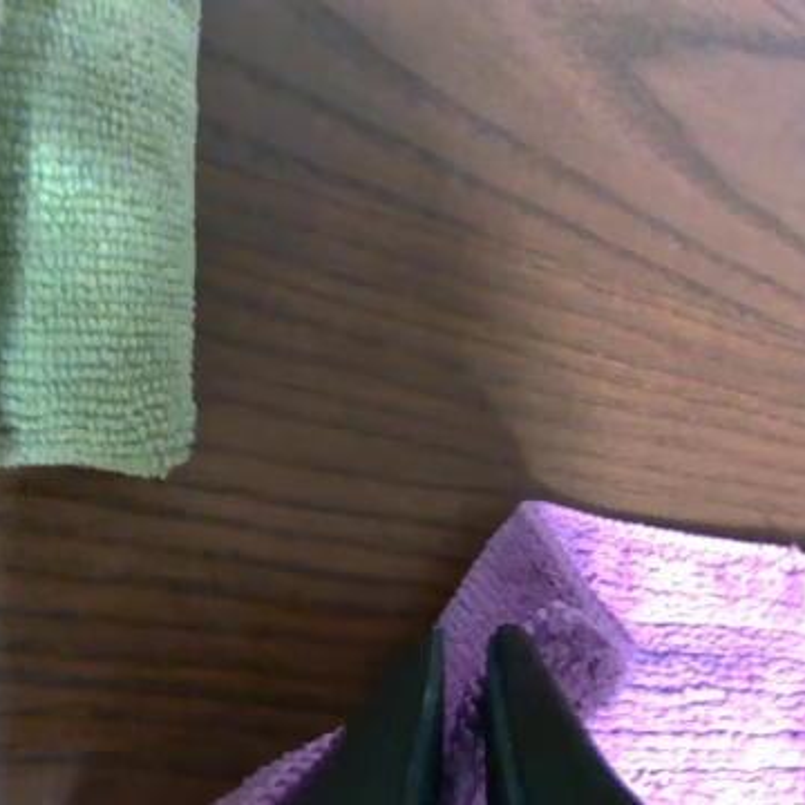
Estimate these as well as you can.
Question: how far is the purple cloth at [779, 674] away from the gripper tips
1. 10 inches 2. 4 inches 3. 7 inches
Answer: 2

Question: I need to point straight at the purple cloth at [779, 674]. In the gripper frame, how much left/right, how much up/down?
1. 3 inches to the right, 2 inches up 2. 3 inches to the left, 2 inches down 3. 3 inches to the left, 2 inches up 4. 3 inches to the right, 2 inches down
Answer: 4

